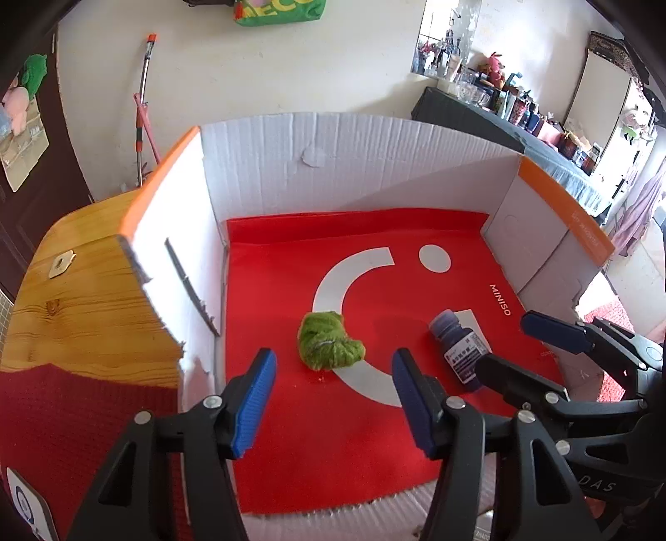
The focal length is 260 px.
1. How far away does point column 213, row 274 sit from the point where this was shot?
6 inches
2. From this vantage point, how far off is point column 119, row 313?
6 inches
3. the depth at point column 409, row 487?
4 inches
4. please estimate depth for point column 372, row 164
7 inches
5. From this vantage point, how far off is point column 433, row 177?
8 inches
6. Check if point column 452, row 426 is closer to camera than point column 365, row 288. Yes or no?
yes
